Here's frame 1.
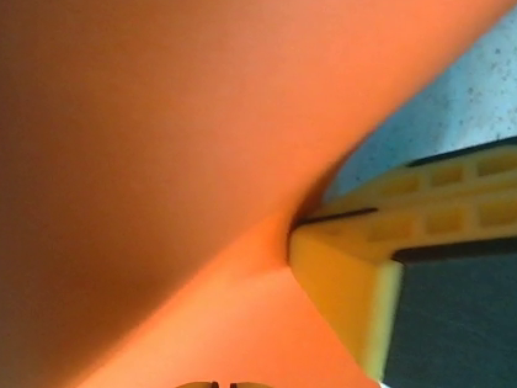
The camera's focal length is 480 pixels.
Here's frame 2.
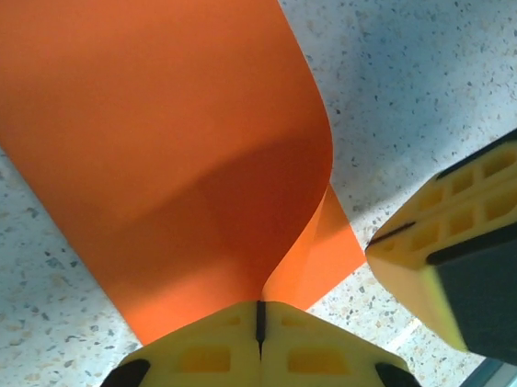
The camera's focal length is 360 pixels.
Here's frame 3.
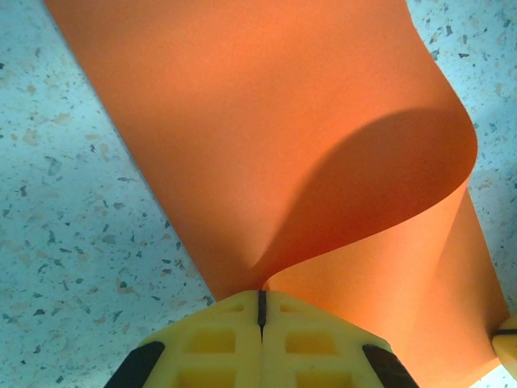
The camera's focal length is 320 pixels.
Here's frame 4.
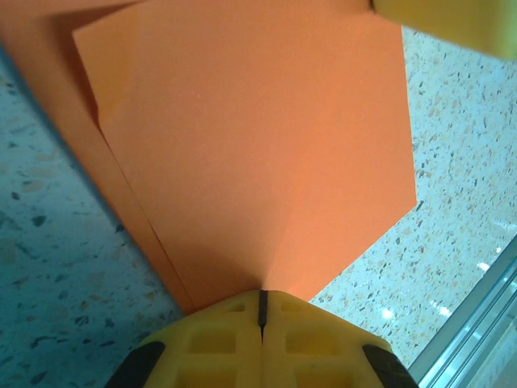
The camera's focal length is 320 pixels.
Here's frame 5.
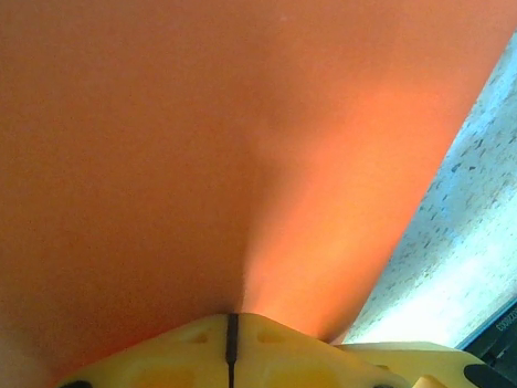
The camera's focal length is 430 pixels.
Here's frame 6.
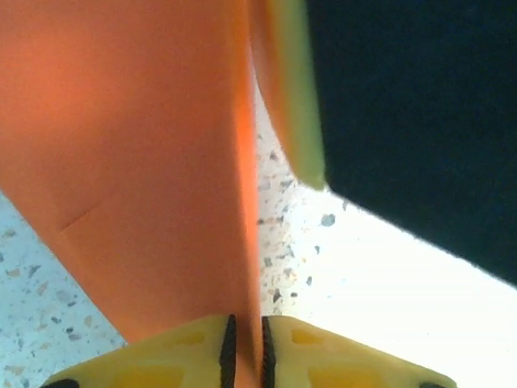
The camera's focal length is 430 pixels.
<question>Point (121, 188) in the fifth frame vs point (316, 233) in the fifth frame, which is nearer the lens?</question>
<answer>Point (121, 188) in the fifth frame.</answer>
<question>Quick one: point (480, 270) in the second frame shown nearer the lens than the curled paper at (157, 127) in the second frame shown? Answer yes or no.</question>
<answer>Yes.</answer>
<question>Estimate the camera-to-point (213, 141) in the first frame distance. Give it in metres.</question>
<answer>0.098 m.</answer>
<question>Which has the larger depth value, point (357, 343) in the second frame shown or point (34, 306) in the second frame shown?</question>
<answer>Point (34, 306) in the second frame shown.</answer>
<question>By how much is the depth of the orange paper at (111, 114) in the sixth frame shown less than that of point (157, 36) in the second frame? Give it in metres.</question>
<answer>0.028 m.</answer>
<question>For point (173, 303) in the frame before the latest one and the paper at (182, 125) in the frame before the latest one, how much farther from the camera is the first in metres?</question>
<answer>0.023 m.</answer>
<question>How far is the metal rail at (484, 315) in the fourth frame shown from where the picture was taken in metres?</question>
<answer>0.225 m.</answer>
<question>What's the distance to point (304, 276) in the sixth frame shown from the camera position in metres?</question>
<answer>0.109 m.</answer>
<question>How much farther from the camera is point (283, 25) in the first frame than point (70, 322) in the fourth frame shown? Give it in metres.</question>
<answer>0.037 m.</answer>
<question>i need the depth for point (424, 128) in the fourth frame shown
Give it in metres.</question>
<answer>0.119 m.</answer>
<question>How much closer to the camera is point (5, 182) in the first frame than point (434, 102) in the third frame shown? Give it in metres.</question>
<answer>0.033 m.</answer>
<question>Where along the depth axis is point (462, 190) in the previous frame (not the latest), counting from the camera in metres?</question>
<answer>0.141 m.</answer>
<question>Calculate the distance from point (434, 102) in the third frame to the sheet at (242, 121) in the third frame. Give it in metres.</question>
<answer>0.064 m.</answer>
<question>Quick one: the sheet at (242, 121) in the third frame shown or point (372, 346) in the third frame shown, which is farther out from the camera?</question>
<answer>The sheet at (242, 121) in the third frame shown.</answer>
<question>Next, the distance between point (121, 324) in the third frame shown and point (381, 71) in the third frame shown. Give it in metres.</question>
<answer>0.112 m.</answer>
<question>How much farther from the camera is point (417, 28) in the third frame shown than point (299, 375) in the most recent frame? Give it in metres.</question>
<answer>0.036 m.</answer>
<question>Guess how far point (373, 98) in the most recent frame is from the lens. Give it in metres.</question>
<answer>0.038 m.</answer>
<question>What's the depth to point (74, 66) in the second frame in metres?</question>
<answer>0.116 m.</answer>
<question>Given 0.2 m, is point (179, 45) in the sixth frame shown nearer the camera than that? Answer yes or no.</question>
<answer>Yes.</answer>
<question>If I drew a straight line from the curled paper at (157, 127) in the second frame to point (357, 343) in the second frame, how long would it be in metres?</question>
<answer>0.096 m.</answer>
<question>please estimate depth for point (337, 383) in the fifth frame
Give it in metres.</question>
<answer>0.066 m.</answer>
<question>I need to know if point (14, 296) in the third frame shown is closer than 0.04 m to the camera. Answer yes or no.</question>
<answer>No.</answer>
